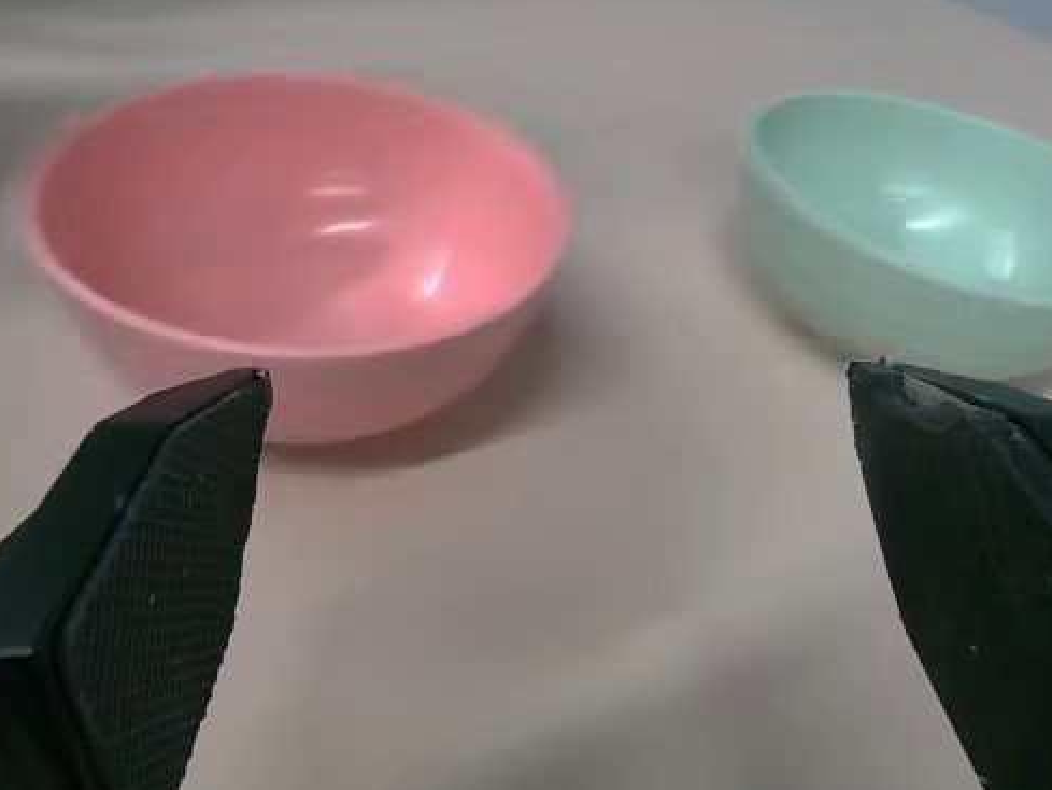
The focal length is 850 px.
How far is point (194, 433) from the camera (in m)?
0.079
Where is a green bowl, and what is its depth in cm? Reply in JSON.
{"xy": [926, 235], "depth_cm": 32.0}
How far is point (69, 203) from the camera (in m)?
0.214
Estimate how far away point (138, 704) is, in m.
0.065
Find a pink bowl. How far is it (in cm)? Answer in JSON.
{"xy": [351, 237], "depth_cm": 27.8}
